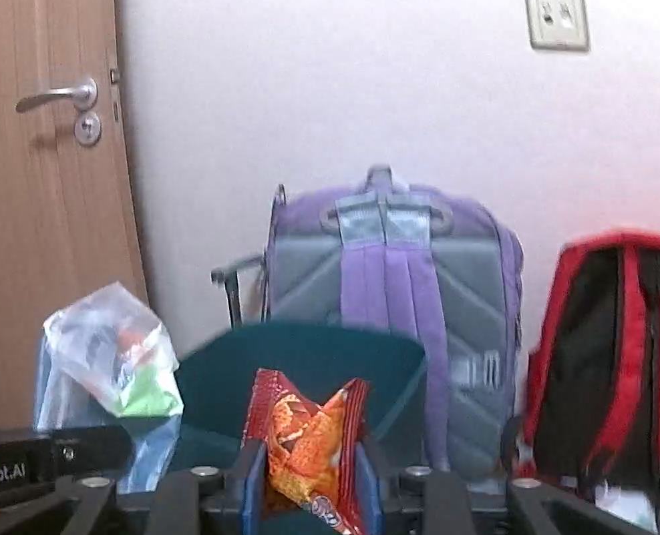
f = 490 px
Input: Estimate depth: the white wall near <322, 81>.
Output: 72.6cm from the camera.
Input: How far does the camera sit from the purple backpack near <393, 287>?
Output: Estimated at 56.0cm.
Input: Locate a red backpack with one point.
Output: <626, 361>
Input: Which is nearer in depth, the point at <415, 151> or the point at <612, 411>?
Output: Going with the point at <612, 411>.
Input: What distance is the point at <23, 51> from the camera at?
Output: 73.5cm or so.
